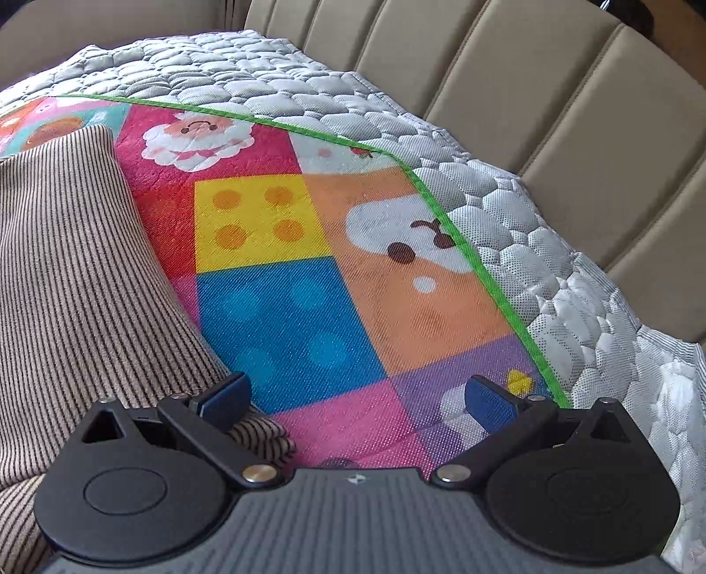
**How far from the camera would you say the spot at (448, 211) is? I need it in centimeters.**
33.6 centimeters

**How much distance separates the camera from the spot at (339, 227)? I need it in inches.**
9.9 inches

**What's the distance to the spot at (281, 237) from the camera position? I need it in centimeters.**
23.1 centimeters

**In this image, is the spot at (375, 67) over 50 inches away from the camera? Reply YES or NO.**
NO

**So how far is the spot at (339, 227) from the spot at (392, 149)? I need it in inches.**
7.3 inches

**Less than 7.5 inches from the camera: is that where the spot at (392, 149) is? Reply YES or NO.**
NO

